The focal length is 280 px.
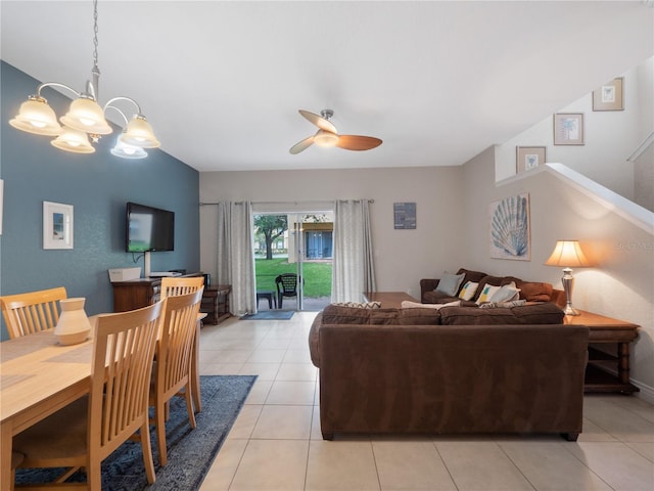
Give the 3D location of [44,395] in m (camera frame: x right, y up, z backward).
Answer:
(-1.08, -0.57, -1.06)

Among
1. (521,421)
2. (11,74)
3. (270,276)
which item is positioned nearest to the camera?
(521,421)

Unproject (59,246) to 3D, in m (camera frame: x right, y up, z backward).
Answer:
(-2.53, 0.00, -2.64)

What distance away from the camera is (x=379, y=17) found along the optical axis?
1.83m

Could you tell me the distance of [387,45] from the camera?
2088mm

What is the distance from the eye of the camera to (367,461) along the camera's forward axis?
5.60 feet

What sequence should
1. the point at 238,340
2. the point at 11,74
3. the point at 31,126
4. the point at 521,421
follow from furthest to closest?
the point at 238,340 > the point at 11,74 > the point at 521,421 > the point at 31,126

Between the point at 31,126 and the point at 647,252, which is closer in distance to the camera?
the point at 31,126

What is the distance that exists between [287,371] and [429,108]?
3247mm

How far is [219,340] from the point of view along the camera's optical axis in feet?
13.2

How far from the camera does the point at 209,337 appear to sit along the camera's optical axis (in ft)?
13.6

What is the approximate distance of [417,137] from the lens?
154 inches

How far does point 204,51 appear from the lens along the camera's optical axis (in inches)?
83.7

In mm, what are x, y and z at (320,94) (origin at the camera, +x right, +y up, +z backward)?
(-65, 1484, -2740)

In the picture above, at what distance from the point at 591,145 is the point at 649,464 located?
14.1ft

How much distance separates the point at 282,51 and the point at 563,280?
11.0 feet

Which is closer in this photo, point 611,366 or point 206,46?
point 206,46

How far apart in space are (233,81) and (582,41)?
110 inches

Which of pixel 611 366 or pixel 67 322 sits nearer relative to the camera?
pixel 67 322

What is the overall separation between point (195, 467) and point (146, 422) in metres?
0.42

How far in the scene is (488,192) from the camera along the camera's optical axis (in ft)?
14.7

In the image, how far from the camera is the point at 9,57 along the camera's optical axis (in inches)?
85.7

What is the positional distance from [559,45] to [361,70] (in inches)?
58.6
